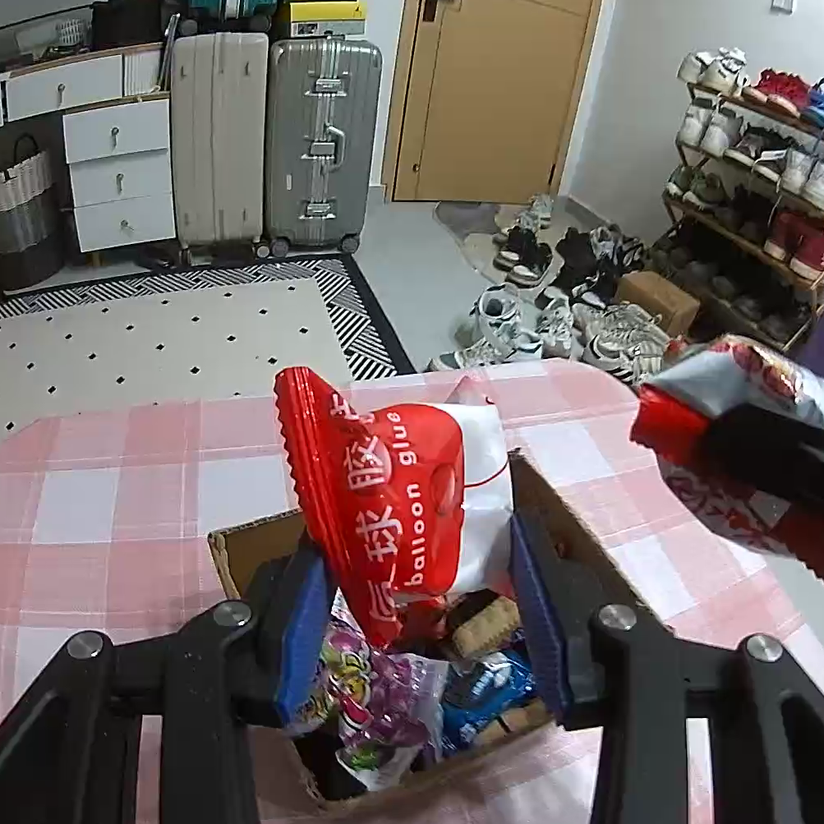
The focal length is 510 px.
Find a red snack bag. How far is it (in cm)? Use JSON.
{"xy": [405, 490], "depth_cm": 11.0}
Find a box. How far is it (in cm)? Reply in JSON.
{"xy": [651, 290], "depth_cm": 205.5}
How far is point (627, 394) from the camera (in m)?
0.75
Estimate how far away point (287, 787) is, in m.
0.29
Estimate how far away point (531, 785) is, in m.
0.31
